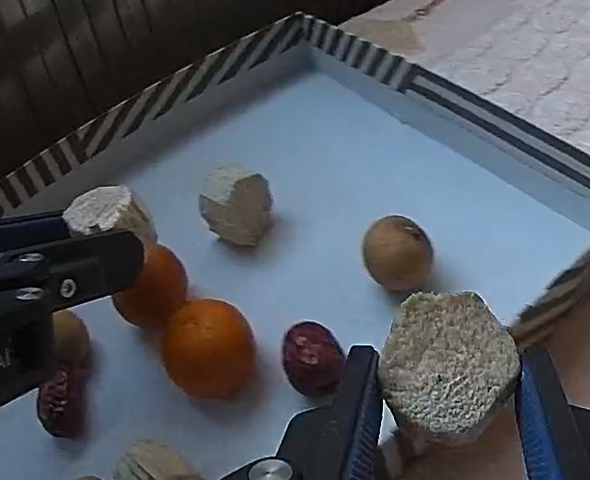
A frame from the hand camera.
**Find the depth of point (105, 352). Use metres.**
0.224

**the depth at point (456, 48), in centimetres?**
32.8

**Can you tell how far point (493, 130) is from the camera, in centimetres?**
22.8

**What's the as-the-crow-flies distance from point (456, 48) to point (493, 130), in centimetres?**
12.4

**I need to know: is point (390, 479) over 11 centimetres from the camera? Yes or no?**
Yes.

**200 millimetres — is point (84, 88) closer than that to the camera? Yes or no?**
No.

